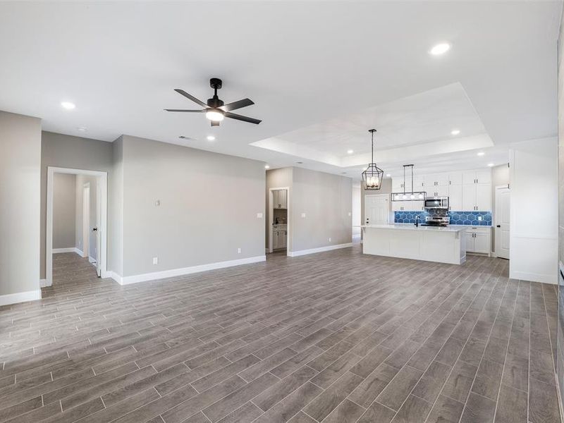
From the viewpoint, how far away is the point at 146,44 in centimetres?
232

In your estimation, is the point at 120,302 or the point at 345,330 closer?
the point at 345,330

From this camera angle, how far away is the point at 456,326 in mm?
3190

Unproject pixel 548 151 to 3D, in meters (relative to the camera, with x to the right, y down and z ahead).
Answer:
(4.96, -1.11, 4.95)

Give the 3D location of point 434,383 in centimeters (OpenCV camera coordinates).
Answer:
(122, 138, 213)

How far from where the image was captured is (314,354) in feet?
8.40

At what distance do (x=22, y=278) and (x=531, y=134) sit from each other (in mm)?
8702

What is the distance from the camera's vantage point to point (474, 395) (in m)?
2.00

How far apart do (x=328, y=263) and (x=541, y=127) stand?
16.0 ft

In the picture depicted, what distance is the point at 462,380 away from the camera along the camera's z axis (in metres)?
2.18

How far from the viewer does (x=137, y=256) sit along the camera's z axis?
204 inches

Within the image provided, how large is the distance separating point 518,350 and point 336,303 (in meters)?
2.02

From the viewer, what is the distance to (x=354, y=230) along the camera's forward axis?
14.6 meters

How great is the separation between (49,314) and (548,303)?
279 inches

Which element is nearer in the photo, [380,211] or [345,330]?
[345,330]

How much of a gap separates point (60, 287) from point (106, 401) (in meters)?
3.92

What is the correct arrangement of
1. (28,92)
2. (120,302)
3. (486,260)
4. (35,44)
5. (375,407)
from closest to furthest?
1. (375,407)
2. (35,44)
3. (28,92)
4. (120,302)
5. (486,260)

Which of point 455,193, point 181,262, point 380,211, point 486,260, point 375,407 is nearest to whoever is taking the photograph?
point 375,407

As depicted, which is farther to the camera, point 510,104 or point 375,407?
point 510,104

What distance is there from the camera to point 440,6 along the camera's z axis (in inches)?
72.6

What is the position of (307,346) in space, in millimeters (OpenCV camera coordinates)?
(255, 1377, 2720)

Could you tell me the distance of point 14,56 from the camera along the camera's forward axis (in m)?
2.51

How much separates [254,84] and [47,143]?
4425 millimetres
